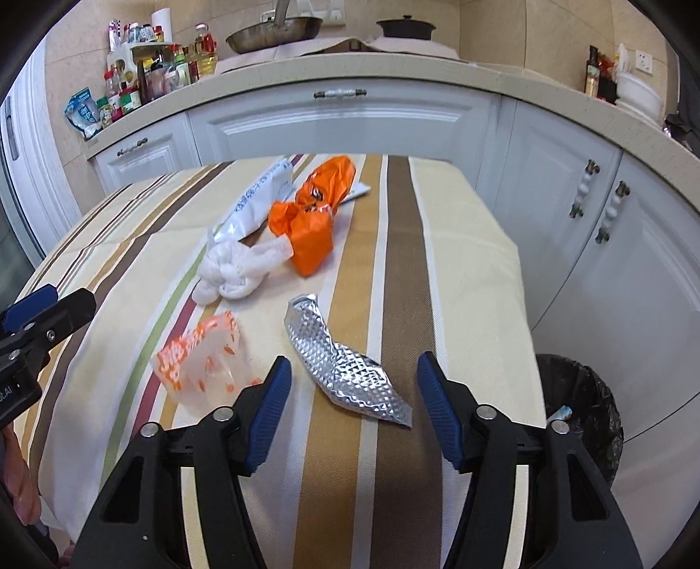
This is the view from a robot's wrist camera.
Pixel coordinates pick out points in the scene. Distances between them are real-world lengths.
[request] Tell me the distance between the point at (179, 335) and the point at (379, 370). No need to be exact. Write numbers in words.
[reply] thirteen centimetres
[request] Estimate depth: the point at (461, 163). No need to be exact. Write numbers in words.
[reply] sixty-three centimetres
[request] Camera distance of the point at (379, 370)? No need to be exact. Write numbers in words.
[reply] twelve centimetres
